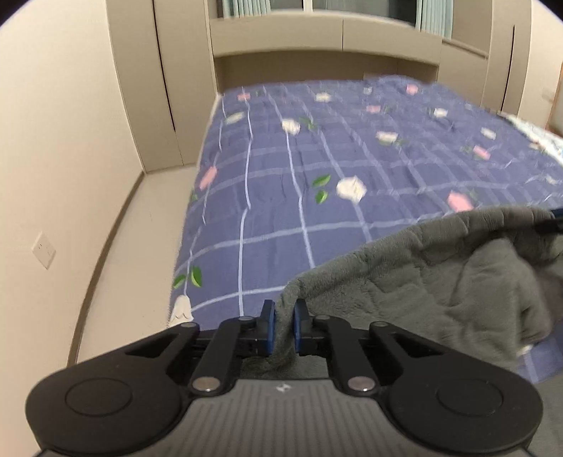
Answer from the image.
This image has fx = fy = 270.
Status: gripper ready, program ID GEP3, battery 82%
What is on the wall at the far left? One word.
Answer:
Outlet
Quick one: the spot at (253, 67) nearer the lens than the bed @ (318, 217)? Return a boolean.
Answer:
False
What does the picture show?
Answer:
A black gripper is holding a grey cloth over a bed with a blue floral cover, in a room with pale walls.
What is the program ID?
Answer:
The program ID is GEP3.
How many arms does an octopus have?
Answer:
Eight arms
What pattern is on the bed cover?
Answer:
It has flowers, small leaves and pale wavy lines on a blue background.
